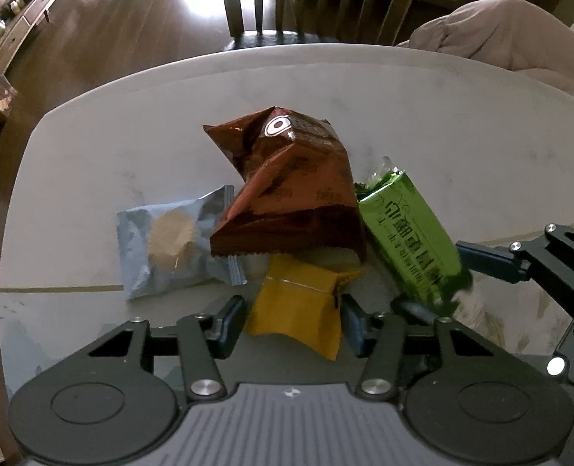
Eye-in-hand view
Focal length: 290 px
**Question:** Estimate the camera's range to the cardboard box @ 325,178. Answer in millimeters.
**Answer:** I'd need a view that shows the cardboard box, and this one doesn't.

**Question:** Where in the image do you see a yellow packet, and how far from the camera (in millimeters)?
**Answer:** 299,307, 138mm

